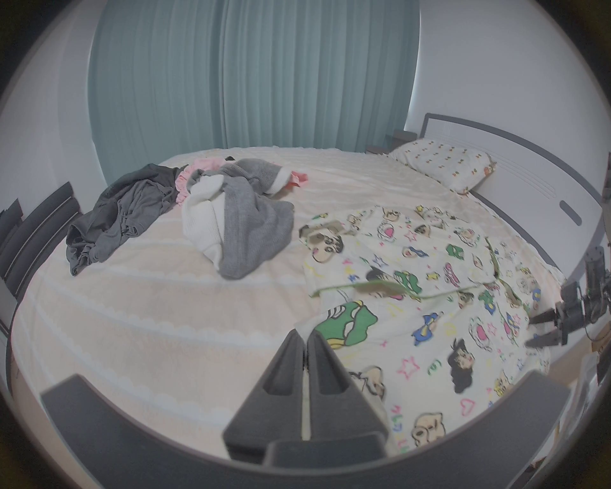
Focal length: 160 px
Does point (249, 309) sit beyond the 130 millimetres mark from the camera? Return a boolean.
True
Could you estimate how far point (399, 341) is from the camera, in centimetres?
13 centimetres
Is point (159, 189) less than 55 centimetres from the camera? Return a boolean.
True
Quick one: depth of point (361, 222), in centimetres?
31 centimetres
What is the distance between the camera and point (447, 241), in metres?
0.29 metres
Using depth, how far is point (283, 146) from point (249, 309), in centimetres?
146 centimetres
